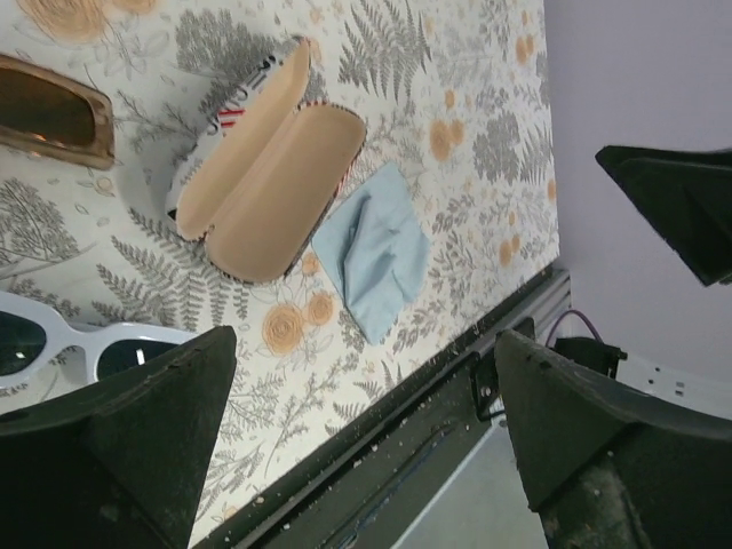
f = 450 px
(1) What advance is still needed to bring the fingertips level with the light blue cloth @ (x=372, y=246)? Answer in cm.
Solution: 20.4
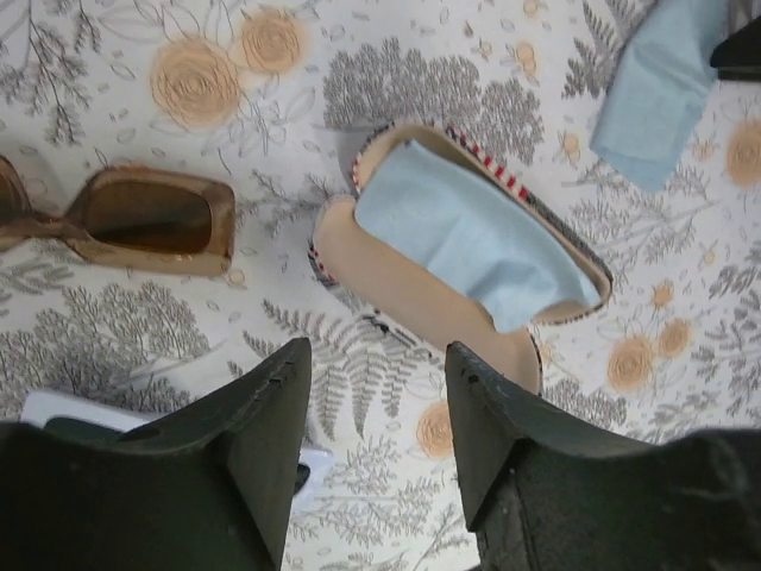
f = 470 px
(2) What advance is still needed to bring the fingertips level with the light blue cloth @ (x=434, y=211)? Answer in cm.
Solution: 10.9
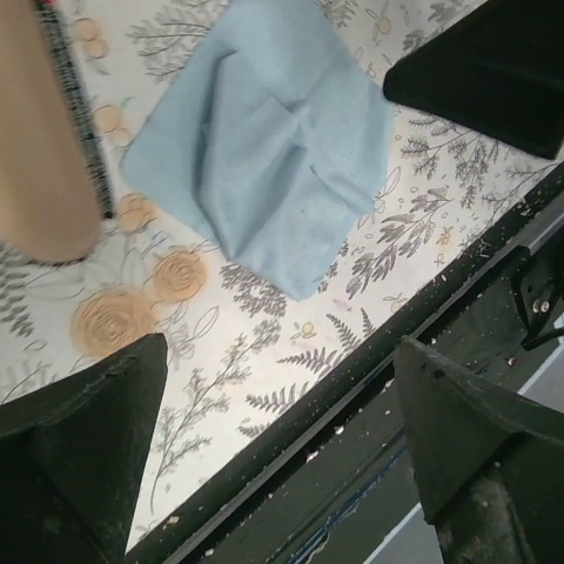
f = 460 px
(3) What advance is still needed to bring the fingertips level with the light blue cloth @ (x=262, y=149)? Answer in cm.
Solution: 12.4
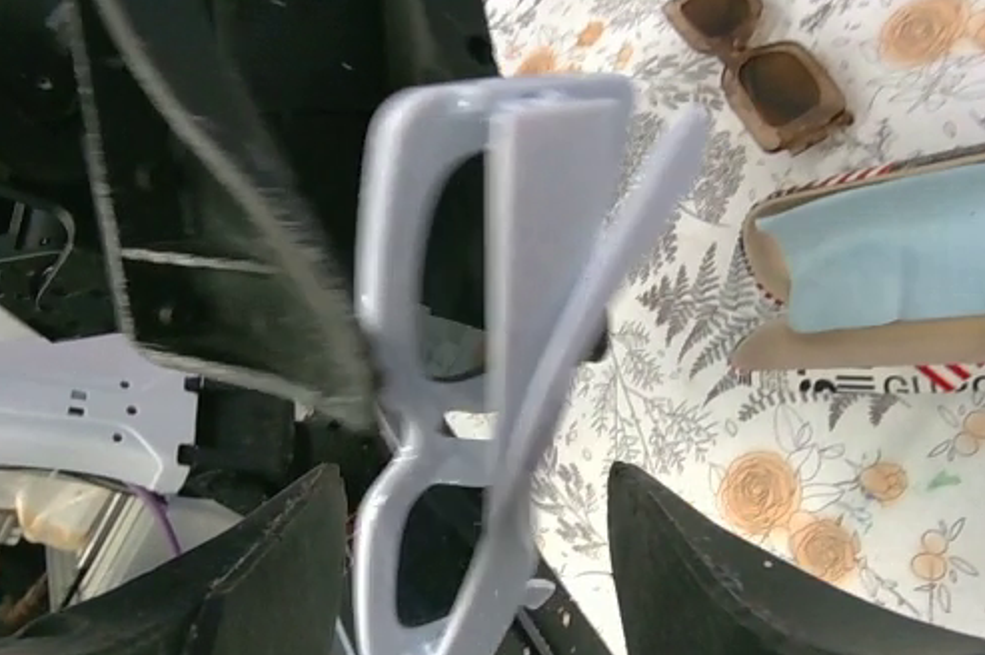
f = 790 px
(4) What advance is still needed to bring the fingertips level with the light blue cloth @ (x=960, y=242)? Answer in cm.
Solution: 17.0
